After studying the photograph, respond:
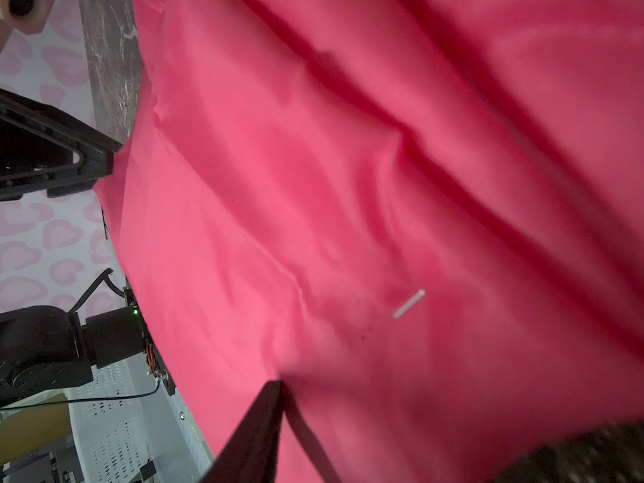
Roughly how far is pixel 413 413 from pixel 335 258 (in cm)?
4.0

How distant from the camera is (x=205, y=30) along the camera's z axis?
0.265 feet

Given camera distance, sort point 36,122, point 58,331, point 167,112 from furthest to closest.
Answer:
1. point 58,331
2. point 36,122
3. point 167,112

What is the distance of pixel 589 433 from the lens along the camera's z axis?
0.060 m

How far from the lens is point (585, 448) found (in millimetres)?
62

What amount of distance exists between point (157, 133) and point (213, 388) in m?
0.103

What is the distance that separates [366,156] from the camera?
0.059 m

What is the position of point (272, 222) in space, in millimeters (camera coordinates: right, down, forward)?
(-15, -5, 82)

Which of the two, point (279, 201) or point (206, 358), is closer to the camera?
point (279, 201)

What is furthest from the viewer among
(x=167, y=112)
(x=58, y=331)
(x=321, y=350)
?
(x=58, y=331)

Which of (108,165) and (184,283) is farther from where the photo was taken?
(108,165)

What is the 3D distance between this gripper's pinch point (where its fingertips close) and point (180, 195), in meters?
0.092

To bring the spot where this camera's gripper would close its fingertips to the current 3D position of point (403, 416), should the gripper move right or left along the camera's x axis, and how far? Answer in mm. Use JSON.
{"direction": "right", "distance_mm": 17}

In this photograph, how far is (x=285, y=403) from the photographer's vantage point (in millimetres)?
89

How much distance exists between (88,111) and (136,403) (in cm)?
55.9

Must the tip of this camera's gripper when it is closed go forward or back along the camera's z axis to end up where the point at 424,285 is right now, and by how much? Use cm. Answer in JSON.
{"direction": "back", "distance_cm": 3.4}

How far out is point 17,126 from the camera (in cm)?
15.1

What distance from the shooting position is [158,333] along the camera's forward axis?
0.153m

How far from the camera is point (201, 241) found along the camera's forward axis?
0.104 m

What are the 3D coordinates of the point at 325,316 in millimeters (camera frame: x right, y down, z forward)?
(1, 20, 77)

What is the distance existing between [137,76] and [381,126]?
304mm

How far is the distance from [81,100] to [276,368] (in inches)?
24.61

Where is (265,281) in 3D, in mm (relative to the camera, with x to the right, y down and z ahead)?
(-18, 12, 87)

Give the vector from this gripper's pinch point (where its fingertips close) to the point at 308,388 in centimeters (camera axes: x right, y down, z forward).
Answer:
(-0.7, -1.0, -1.3)

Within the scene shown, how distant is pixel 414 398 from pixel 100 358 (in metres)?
0.404

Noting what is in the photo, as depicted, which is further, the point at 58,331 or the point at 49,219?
the point at 49,219

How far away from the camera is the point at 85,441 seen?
0.537 metres
